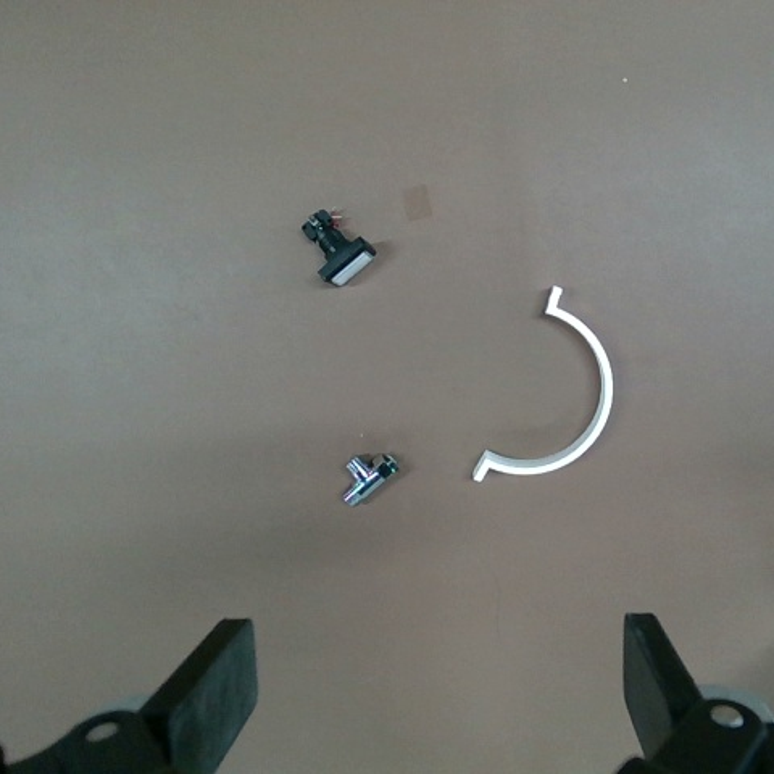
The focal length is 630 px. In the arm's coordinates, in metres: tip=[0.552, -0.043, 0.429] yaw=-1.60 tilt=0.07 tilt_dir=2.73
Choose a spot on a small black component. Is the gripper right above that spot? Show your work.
Small black component: pixel (345, 257)
Going straight down, the gripper lands at: (482, 392)
Offset right in the image ~ -0.118 m
Offset up in the image ~ 0.126 m
Image right, in the arm's axes = (cos(yaw), sin(yaw)) = (cos(-1.60), sin(-1.60)) = (-0.029, -1.000)
Image up, in the arm's axes = (-sin(yaw), cos(yaw)) = (1.000, -0.029)
Move = offset right * image right + offset up * image up = -0.118 * (-0.029, -1.000) + 0.126 * (1.000, -0.029) = (0.129, 0.114) m
Target = tip + move = (0.552, -0.043) + (0.129, 0.114) = (0.681, 0.071) m
Length of the move = sqrt(0.129**2 + 0.114**2) = 0.172 m
Lined up (within 0.02 m)? 0.172 >= 0.02, so no
